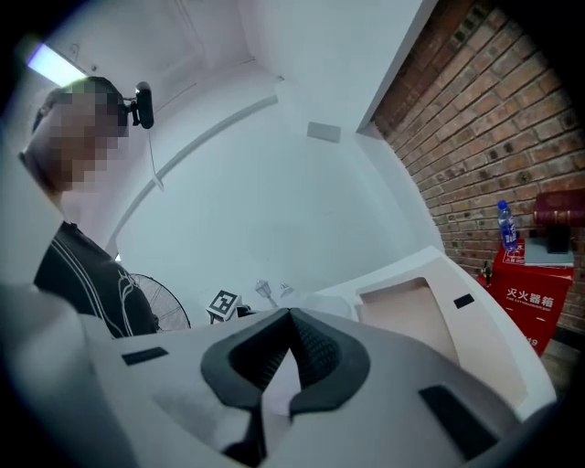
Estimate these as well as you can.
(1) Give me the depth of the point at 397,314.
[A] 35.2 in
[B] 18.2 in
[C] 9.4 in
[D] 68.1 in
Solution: C
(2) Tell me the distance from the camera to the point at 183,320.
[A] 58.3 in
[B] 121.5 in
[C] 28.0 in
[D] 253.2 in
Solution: C
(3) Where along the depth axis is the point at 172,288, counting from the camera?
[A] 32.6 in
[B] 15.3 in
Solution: A
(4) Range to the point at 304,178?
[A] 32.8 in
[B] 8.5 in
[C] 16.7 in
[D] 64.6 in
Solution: A
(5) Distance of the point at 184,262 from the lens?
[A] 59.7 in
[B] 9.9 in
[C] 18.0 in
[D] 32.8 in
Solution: D
